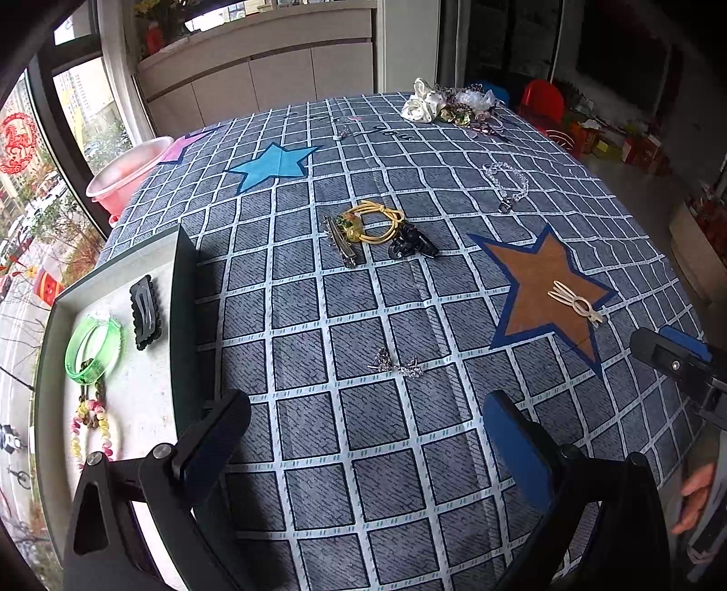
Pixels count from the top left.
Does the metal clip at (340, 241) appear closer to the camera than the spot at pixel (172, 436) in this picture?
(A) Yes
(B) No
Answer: (B)
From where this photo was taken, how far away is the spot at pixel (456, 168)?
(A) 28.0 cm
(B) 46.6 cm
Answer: (A)
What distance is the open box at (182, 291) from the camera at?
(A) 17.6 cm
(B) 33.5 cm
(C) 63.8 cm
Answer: (A)
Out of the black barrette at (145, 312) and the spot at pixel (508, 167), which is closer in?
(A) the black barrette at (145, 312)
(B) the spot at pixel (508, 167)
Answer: (A)
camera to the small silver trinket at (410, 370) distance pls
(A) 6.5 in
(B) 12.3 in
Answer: (A)
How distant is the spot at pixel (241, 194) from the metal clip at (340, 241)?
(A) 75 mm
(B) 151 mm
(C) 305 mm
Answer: (B)
